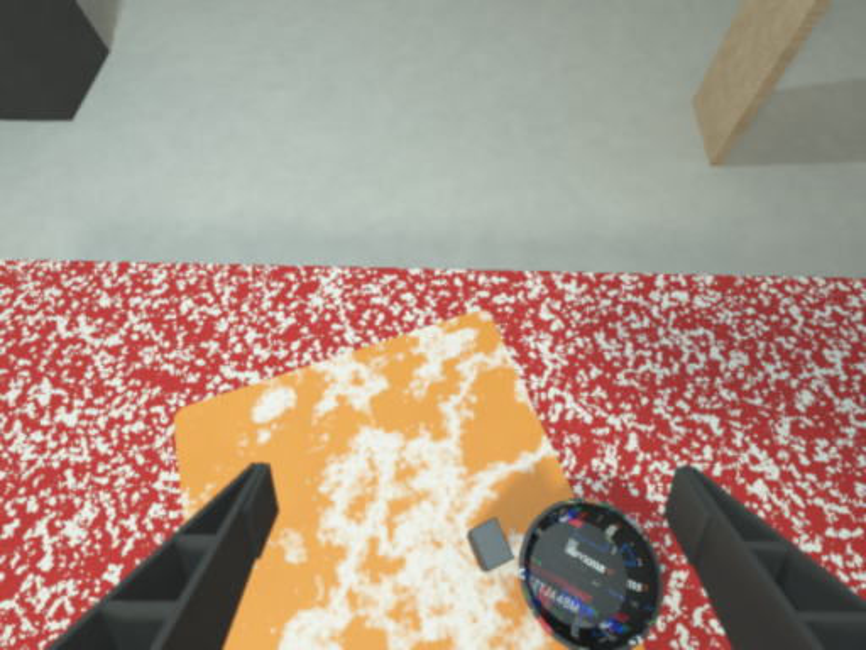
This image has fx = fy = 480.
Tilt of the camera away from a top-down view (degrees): 27
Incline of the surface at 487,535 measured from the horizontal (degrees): 0
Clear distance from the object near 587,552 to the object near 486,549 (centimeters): 0.7
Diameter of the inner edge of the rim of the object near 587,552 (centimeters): 8.1
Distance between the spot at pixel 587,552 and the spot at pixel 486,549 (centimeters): 10.2
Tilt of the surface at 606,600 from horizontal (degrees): 0
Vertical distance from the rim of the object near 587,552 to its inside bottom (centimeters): 3.2
